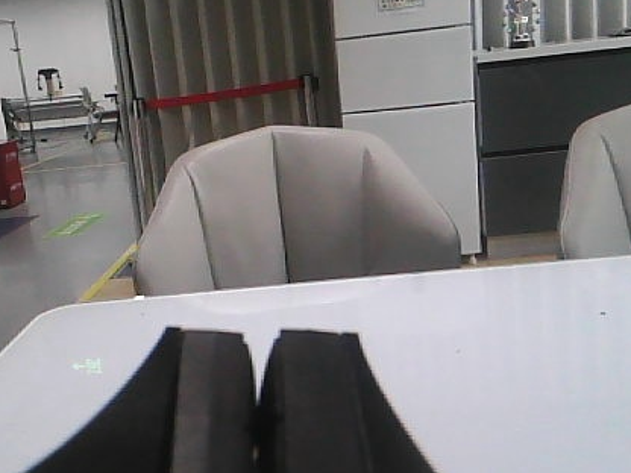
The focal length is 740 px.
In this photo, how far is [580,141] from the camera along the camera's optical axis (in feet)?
3.68

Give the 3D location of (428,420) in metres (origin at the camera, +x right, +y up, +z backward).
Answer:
(0.084, -0.139, -0.574)

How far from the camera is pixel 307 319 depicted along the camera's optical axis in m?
0.81

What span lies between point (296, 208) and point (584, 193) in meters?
0.43

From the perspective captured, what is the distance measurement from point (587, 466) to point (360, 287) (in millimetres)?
428

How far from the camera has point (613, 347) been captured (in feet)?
2.22

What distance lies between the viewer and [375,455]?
8.5 centimetres

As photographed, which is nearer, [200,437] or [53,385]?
[200,437]

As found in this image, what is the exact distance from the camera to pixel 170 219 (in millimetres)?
1140

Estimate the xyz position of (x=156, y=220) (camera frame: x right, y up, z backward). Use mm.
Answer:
(-246, 25, -1140)

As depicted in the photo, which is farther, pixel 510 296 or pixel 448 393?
pixel 510 296

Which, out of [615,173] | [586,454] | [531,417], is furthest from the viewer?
[615,173]

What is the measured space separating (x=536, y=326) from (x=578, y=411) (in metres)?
0.17

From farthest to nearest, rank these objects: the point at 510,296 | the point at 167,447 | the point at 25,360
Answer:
the point at 510,296 → the point at 25,360 → the point at 167,447

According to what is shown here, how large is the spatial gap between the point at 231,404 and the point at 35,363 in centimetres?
72.8

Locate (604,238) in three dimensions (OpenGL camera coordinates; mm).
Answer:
(394, -2, -1057)

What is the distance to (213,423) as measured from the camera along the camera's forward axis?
90mm

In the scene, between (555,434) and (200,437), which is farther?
(555,434)

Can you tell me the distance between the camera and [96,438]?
0.08 m

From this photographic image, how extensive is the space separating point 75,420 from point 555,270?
56.3cm

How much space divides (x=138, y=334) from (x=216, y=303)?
0.11 m

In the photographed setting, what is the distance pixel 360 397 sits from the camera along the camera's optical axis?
9.7 cm

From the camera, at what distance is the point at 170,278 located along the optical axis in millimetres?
1107
